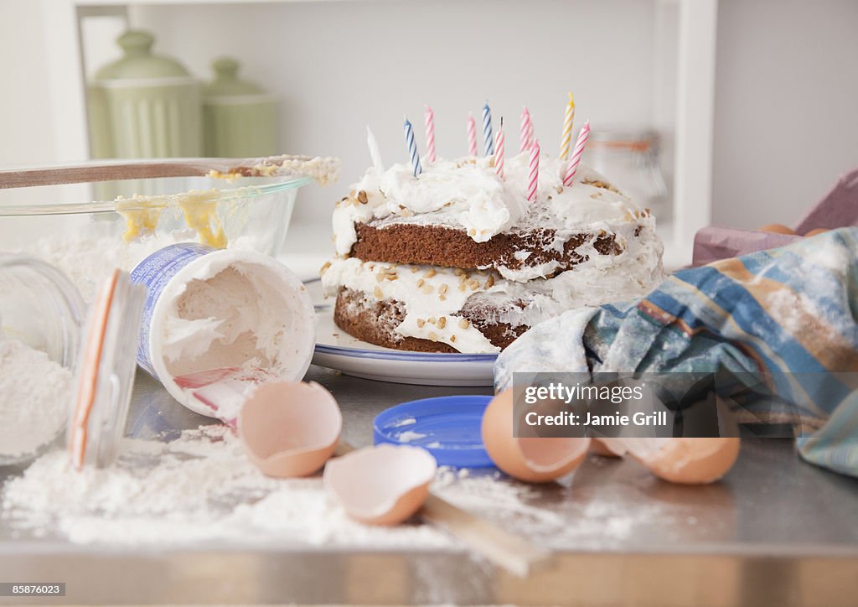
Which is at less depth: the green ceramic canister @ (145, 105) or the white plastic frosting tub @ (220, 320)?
the white plastic frosting tub
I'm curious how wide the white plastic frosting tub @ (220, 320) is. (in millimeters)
108 mm
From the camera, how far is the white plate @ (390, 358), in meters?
0.887 m
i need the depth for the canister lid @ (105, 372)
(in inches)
29.2 in
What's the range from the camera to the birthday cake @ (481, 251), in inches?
36.9 in
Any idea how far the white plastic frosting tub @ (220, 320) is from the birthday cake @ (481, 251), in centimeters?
18.3 cm
